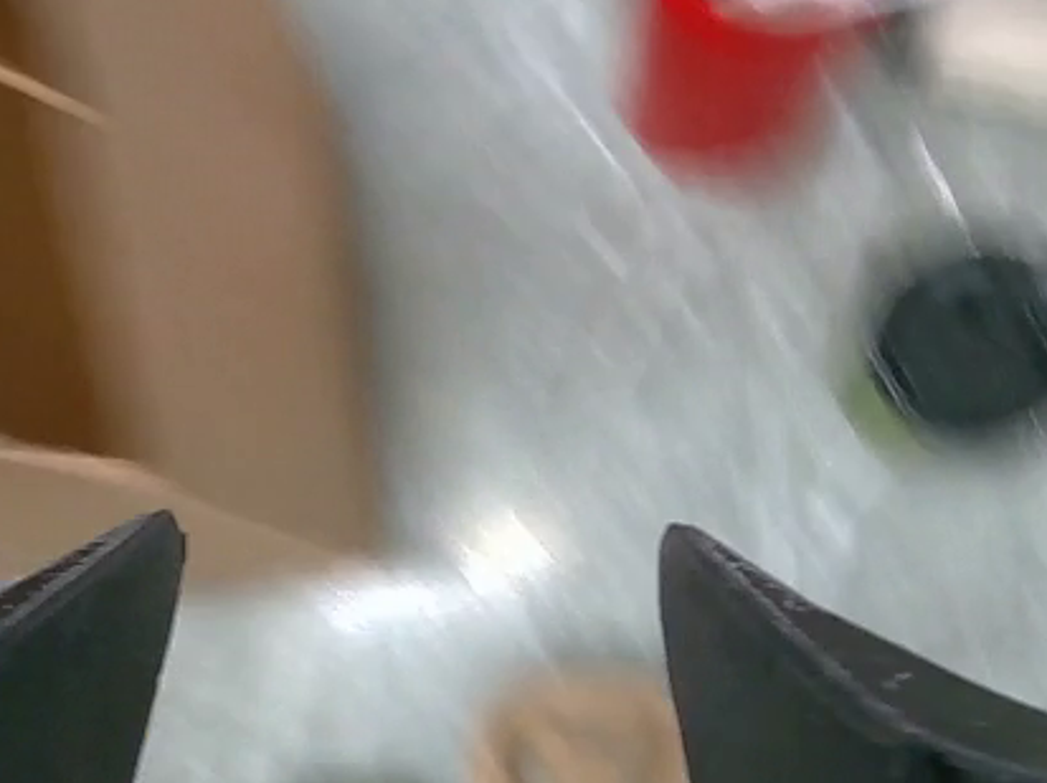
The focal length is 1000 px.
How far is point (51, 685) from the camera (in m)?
0.104
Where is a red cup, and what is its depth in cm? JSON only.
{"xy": [726, 87], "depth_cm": 44.7}
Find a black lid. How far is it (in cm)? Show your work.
Location: (984, 335)
Opposite edges: (939, 430), (1018, 260)
Apparent span = √((1018 − 939)² + (430 − 260)²) = 187 px
True span ≈ 7.4 cm
Distance from the camera = focal length × true span ÷ apparent span = 1000 × 7.4 ÷ 187 = 39.6 cm
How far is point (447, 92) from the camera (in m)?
0.548
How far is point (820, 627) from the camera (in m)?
0.101
